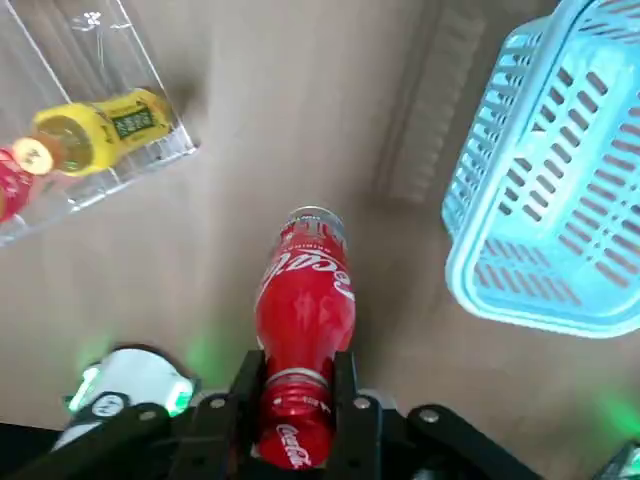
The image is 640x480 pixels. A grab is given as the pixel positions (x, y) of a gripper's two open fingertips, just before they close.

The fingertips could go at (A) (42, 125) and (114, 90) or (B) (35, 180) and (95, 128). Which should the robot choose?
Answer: B

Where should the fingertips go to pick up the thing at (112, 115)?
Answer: [[37, 179], [49, 100]]

